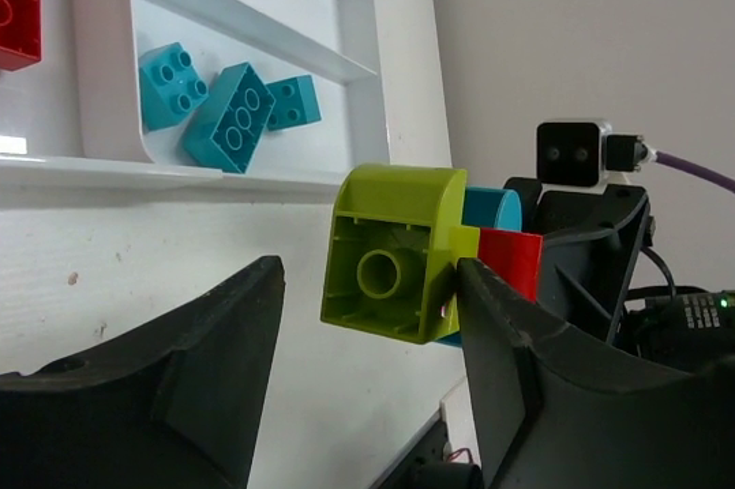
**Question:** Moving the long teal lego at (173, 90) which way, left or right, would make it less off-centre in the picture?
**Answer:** right

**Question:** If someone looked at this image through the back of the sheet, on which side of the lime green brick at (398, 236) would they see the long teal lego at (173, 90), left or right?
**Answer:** right

